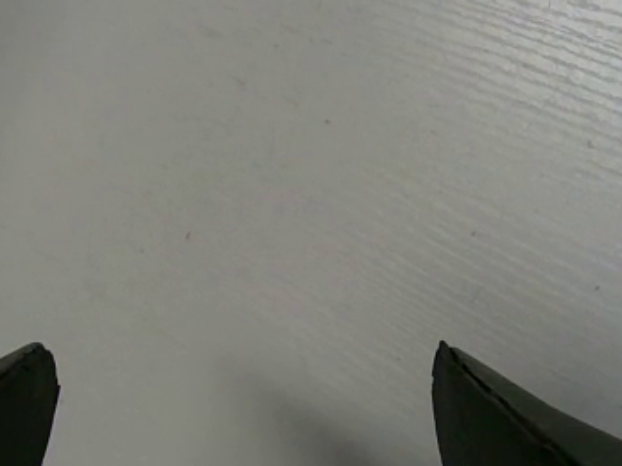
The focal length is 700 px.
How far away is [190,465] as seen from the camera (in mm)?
280

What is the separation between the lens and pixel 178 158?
0.922 feet

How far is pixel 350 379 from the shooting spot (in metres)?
0.251

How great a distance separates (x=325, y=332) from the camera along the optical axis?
255 mm

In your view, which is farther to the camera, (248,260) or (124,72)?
(124,72)

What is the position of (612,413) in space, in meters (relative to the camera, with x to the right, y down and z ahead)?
(0.093, 0.056, 0.217)

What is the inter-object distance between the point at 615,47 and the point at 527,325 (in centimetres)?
8.8

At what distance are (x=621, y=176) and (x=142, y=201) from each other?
178mm

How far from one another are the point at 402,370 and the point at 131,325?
11.8 cm

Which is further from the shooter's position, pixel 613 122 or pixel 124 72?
pixel 124 72

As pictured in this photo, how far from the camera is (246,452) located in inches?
10.60

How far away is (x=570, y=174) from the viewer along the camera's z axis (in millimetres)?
222

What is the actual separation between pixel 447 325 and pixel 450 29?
9.7 centimetres

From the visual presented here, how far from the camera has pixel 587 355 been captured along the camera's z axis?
22.0 centimetres

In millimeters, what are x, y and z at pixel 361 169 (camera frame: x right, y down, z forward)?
(17, -22, 250)

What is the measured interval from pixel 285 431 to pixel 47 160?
16.0cm

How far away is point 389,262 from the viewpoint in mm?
245

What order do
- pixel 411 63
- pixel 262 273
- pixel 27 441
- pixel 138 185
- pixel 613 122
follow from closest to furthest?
1. pixel 27 441
2. pixel 613 122
3. pixel 411 63
4. pixel 262 273
5. pixel 138 185

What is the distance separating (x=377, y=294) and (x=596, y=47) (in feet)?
0.339

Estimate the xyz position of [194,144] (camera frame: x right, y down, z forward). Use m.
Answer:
(-0.046, -0.035, 0.278)

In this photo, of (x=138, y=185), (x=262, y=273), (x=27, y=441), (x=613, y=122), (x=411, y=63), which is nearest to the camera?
(x=27, y=441)

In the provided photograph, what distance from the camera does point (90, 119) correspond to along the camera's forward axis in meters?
0.299

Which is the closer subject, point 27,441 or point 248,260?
point 27,441
